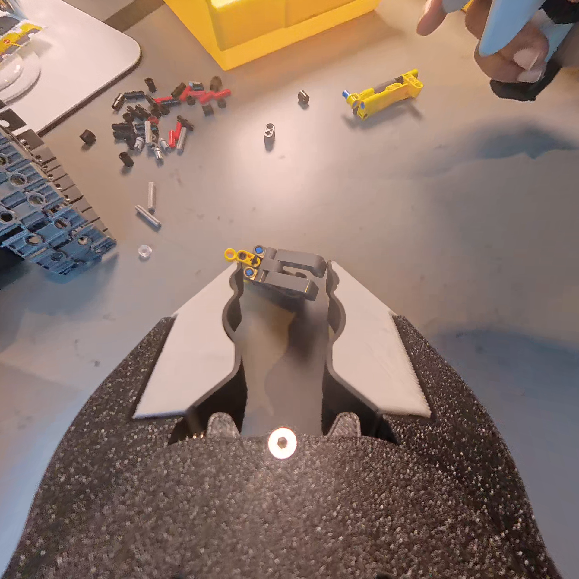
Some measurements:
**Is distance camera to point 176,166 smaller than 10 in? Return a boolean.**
True

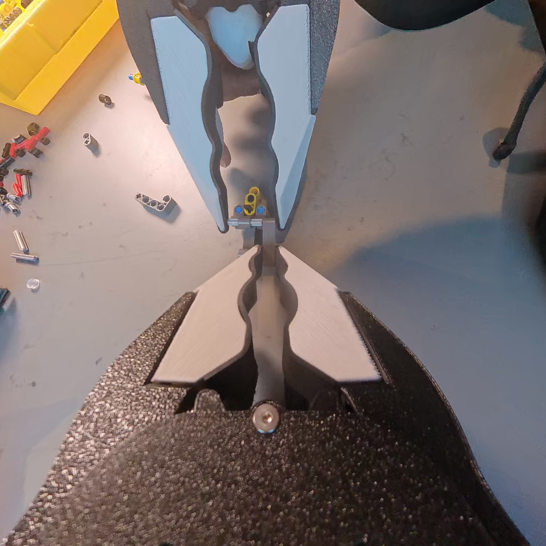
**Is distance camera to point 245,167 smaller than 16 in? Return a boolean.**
True

